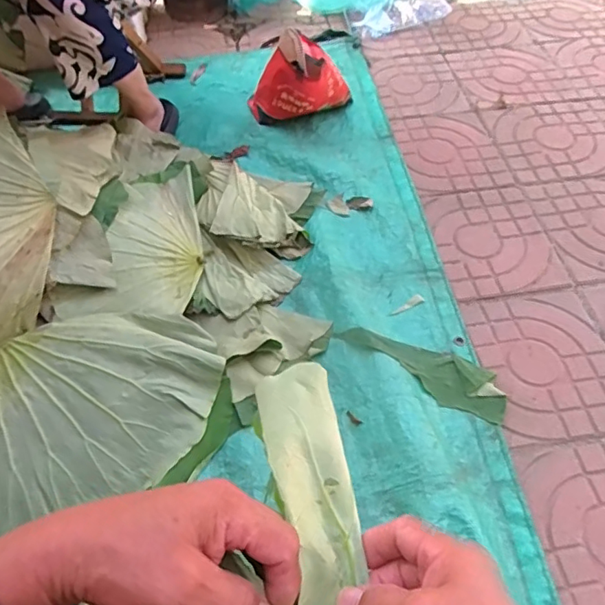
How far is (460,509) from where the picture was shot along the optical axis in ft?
2.528

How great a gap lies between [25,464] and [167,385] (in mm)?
234

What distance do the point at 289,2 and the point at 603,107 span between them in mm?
1037

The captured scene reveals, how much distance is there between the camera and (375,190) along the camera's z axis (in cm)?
122.2

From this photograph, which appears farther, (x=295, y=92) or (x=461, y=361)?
(x=295, y=92)

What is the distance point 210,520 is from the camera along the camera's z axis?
0.284 m

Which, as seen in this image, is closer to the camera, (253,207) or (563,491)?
(563,491)

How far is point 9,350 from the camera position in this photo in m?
0.836

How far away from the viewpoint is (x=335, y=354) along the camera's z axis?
3.154ft

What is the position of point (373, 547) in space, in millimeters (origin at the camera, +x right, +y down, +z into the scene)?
(46, 158, 343)

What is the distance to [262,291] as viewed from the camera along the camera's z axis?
1048 millimetres

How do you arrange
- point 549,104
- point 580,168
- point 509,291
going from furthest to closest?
1. point 549,104
2. point 580,168
3. point 509,291

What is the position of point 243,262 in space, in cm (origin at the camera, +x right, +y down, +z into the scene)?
(-11.9, -8.1, 108.0)

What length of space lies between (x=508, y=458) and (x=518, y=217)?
0.555m

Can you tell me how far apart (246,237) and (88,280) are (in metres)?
0.309

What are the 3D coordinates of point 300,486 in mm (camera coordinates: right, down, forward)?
(-2, 123, 356)

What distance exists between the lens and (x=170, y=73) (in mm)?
1494

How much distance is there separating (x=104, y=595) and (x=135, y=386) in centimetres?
62.9

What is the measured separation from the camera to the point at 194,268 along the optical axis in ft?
3.370

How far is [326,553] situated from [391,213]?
0.936 metres

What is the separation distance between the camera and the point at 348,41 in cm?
155.2

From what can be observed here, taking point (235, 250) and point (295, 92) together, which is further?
point (295, 92)

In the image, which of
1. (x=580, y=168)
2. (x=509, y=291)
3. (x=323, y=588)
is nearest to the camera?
(x=323, y=588)
